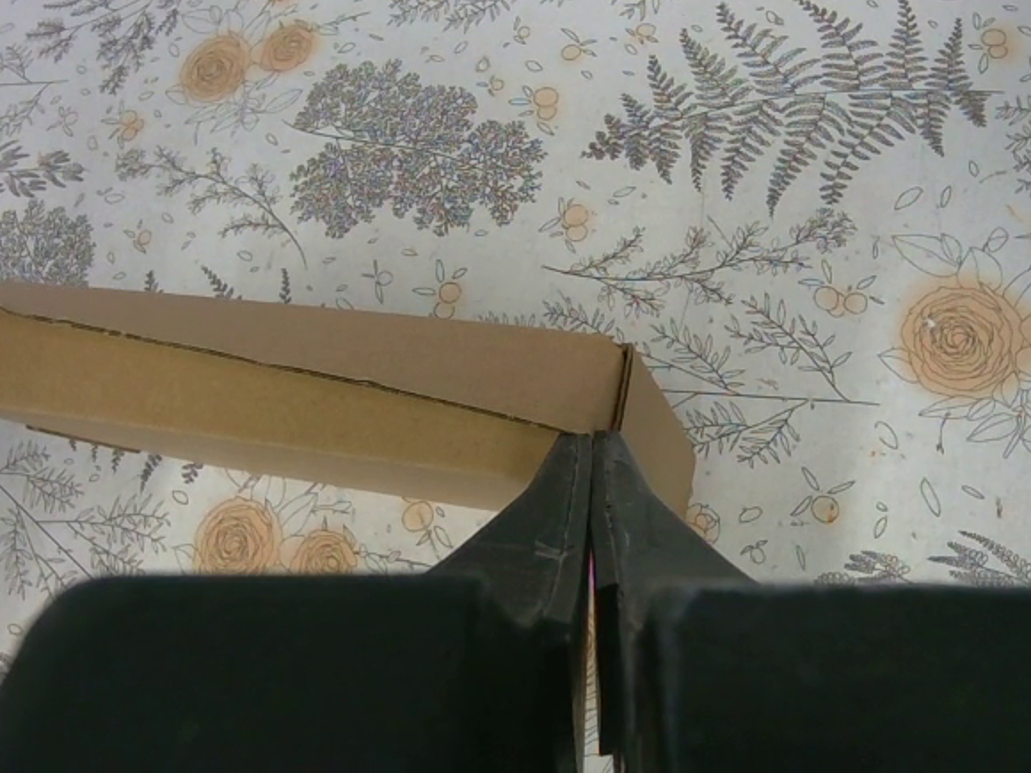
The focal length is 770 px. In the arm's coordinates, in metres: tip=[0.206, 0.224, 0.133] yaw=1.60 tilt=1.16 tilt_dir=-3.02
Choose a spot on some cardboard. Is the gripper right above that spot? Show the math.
Cardboard: at (415, 407)
Going straight down, the gripper lands at: (679, 506)
Error right in the picture ~ -0.038 m
Error up in the picture ~ 0.009 m
Picture right, in the arm's axes = (cos(yaw), sin(yaw)) = (cos(1.60), sin(1.60)) = (-0.029, 1.000)
Picture up, in the arm's axes = (-sin(yaw), cos(yaw)) = (-1.000, -0.029)
Move = error right * picture right + error up * picture up = -0.038 * (-0.029, 1.000) + 0.009 * (-1.000, -0.029) = (-0.008, -0.038) m
New position = tip + move = (0.206, 0.224) + (-0.008, -0.038) = (0.198, 0.186) m
Distance to move = sqrt((-0.008)**2 + (-0.038)**2) = 0.039 m
Lined up (within 0.02 m)? 0.039 >= 0.02, so no
